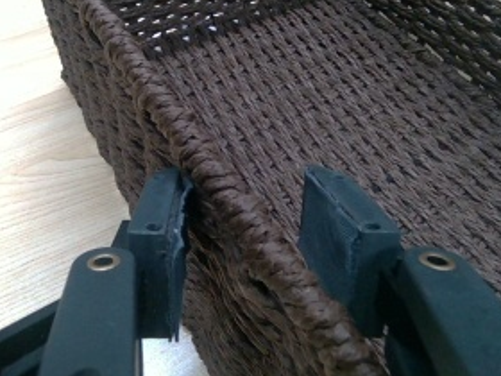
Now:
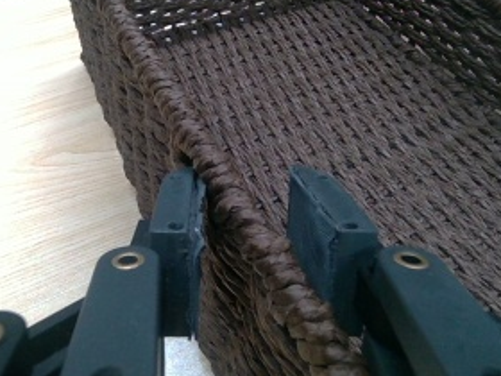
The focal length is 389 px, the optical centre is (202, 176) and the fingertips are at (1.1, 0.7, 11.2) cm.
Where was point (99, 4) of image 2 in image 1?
[82, 15]
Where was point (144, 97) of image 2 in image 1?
[134, 104]
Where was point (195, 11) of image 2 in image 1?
[186, 15]
